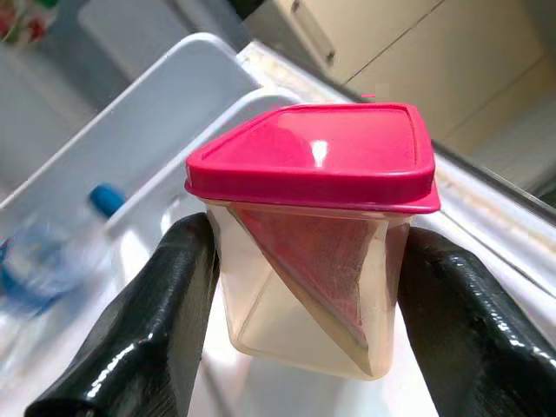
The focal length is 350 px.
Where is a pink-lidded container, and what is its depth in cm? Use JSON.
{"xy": [314, 190], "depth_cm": 7.3}
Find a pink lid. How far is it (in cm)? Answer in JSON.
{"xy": [352, 156], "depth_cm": 8.2}
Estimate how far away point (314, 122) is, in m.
0.122
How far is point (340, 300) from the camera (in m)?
0.092
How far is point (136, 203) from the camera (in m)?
0.196
